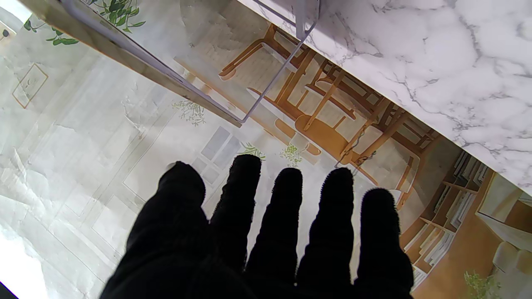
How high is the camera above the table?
168 mm
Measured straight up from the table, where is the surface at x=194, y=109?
225 mm
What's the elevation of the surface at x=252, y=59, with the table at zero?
21 mm
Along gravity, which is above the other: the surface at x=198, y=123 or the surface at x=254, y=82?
the surface at x=198, y=123
